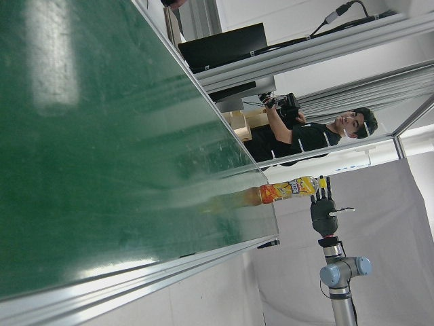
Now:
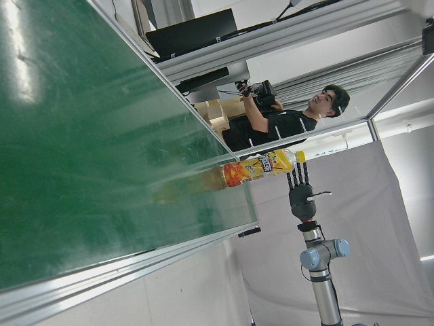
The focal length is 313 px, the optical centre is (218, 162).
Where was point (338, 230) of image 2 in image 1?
[359, 247]
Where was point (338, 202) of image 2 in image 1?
[360, 218]
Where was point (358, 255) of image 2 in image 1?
[379, 274]
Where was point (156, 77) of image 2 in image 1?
[194, 86]
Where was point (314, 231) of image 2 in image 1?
[335, 248]
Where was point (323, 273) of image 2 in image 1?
[343, 291]
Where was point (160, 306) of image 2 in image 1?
[181, 311]
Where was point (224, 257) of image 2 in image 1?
[242, 267]
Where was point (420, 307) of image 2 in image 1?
out of view
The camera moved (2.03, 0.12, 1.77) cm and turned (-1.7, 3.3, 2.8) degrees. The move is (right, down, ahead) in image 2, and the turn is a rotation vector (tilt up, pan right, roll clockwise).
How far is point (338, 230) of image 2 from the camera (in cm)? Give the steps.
Same point in image 1: (359, 247)
Lens distortion: small
Without the rotation = (359, 247) rotated by (1.7, -3.3, -2.8) degrees = (341, 229)
Disparity in x = 341 - 338 = 3 px, too small to triangulate
Depth by eye ≈ 166.6 cm
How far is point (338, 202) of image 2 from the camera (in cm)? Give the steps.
Same point in image 1: (360, 218)
Lens distortion: small
Without the rotation = (360, 218) rotated by (1.7, -3.3, -2.8) degrees = (340, 201)
Disparity in x = 340 - 338 = 2 px, too small to triangulate
Depth by eye ≈ 169.2 cm
